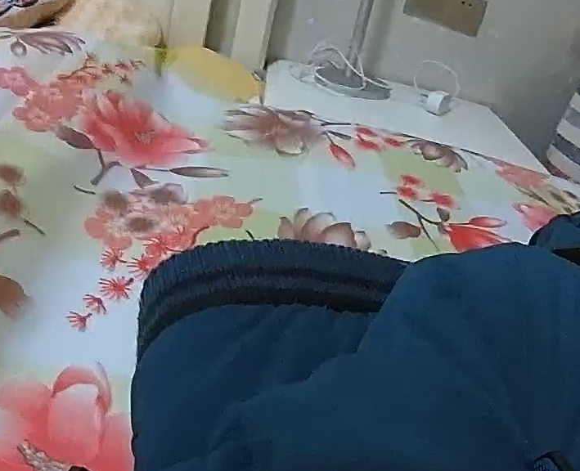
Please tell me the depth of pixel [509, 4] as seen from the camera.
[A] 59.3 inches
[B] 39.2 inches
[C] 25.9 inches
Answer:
[B] 39.2 inches
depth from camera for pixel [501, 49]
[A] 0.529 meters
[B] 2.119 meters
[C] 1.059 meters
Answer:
[C] 1.059 meters
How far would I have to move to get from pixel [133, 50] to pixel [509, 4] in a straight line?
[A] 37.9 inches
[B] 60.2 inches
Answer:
[A] 37.9 inches
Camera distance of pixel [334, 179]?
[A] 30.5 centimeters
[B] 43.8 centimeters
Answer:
[A] 30.5 centimeters
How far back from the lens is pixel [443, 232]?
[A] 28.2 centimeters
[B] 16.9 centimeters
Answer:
[A] 28.2 centimeters
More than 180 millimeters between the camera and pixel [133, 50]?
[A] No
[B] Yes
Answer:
[B] Yes
